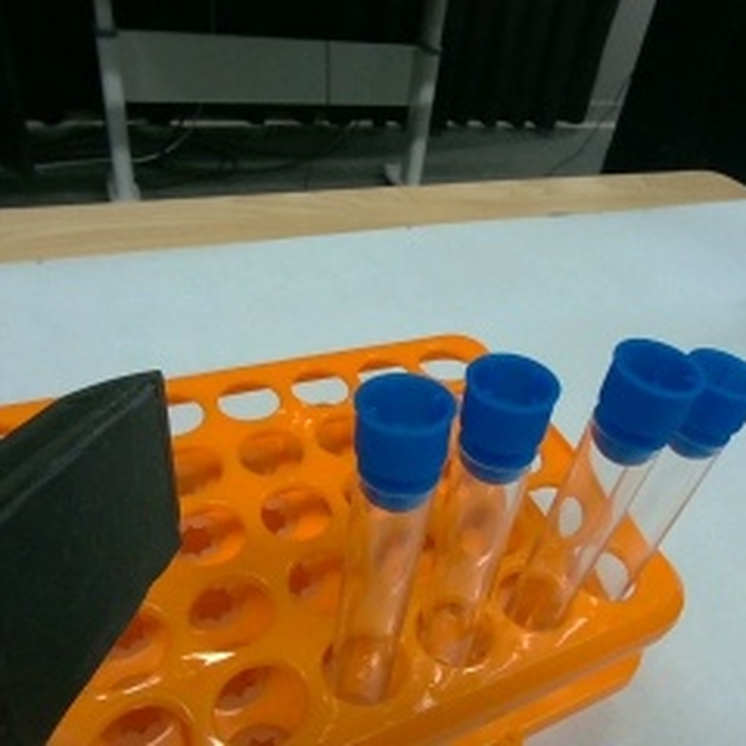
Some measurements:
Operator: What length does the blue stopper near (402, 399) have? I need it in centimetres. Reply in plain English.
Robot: From one end to the other, the blue stopper near (402, 399) is roughly 2 cm.
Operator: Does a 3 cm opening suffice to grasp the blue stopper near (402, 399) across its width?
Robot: yep
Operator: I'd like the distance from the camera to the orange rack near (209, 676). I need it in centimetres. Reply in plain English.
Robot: Seen from the camera, the orange rack near (209, 676) lies at a depth of 14 cm.
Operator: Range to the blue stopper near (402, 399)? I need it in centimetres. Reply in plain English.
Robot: In this image, the depth of the blue stopper near (402, 399) is roughly 11 cm.
